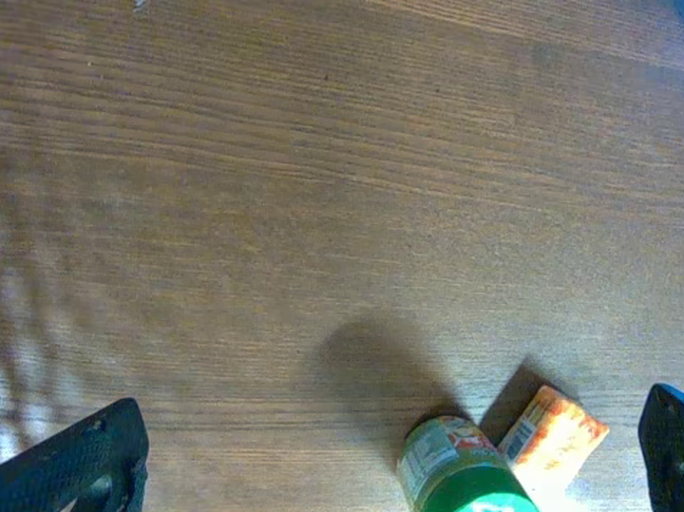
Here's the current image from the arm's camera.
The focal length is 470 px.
The straight-line distance between the gripper tips and the green jar at (456,478) is 7.6 inches.
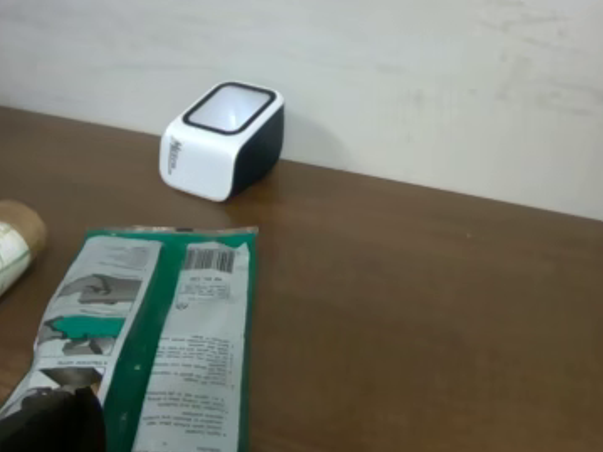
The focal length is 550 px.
The straight-line distance between the gripper tips and the green packet at (145,328) is 10.9 inches.
